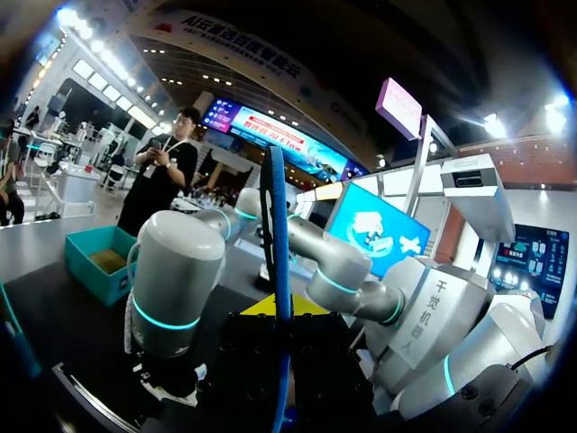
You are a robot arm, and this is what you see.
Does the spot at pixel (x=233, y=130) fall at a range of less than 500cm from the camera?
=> No.
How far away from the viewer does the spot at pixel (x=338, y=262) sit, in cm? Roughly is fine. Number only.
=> 42
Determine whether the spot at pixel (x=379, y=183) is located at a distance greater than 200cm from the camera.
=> Yes.
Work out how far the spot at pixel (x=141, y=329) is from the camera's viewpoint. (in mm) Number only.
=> 153
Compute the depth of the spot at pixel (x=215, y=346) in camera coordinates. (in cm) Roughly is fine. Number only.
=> 57
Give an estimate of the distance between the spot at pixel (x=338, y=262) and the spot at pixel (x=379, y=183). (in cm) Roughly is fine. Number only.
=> 406
